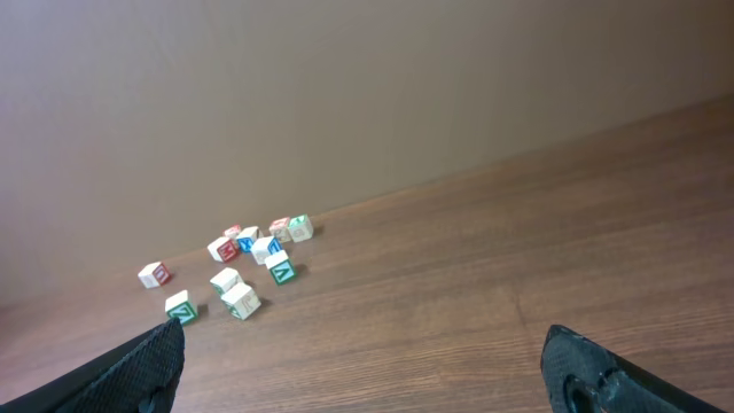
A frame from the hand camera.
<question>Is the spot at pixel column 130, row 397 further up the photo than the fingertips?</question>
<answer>No.</answer>
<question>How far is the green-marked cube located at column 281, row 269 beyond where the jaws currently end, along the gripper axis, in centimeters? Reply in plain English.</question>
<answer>Still 34.8 centimeters.</answer>
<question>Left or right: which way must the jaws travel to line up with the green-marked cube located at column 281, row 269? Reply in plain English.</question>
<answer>Left, judging by the image.</answer>
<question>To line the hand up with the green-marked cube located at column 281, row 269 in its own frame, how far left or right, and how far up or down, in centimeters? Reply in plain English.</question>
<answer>The gripper should go 11.3 centimeters left and 21.5 centimeters down.</answer>
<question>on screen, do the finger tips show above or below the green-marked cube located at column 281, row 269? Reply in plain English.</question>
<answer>The finger tips appear below the green-marked cube located at column 281, row 269 in the photo.</answer>
